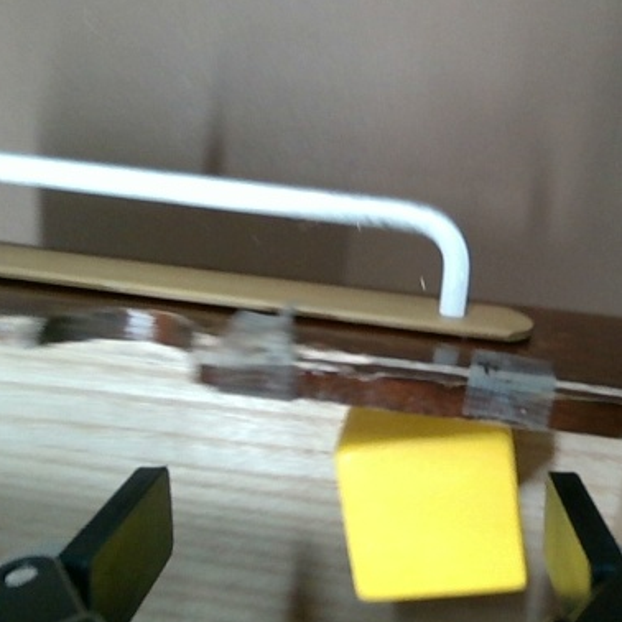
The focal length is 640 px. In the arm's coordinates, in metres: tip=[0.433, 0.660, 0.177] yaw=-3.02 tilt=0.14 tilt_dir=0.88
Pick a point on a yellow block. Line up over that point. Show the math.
Yellow block: at (430, 507)
Where the gripper would land: (380, 434)
Error right in the image ≈ 0.015 m
Error up in the image ≈ -0.023 m
Image right, in the arm's axes = (cos(yaw), sin(yaw)) = (cos(-3.02), sin(-3.02)) = (-0.993, -0.121)
Image up, in the arm's axes = (-sin(yaw), cos(yaw)) = (0.121, -0.993)
Move = error right × image right + error up × image up = 0.015 × (-0.993, -0.121) + (-0.023) × (0.121, -0.993) = (-0.018, 0.021) m
New position = tip + move = (0.433, 0.660) + (-0.018, 0.021) = (0.415, 0.681) m
Distance to move = √((-0.018)² + 0.021²) = 0.028 m
Already lined up (within 0.02 m)? 0.028 ≥ 0.02, so no
